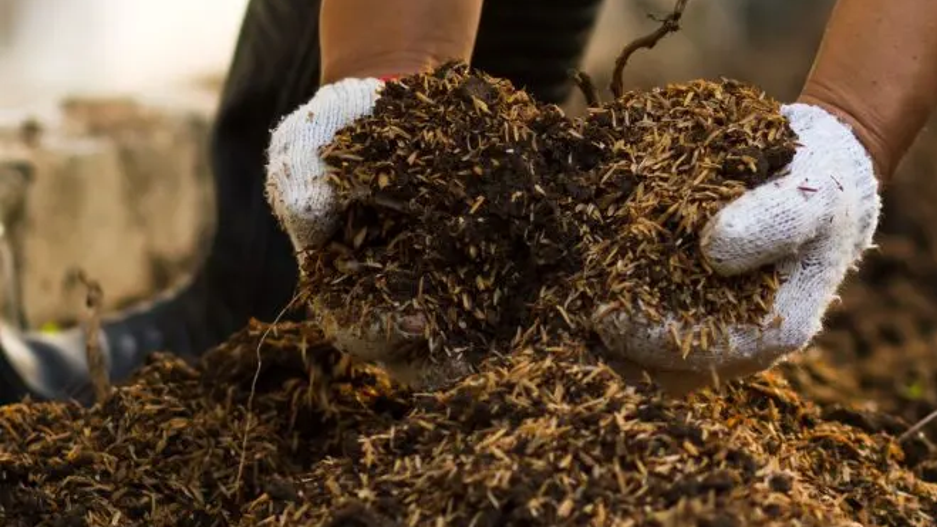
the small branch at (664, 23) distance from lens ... 991mm
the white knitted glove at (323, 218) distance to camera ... 988mm
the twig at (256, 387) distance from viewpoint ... 1088mm
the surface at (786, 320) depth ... 976mm
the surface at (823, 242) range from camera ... 977mm
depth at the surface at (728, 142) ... 968mm
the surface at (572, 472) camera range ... 883mm
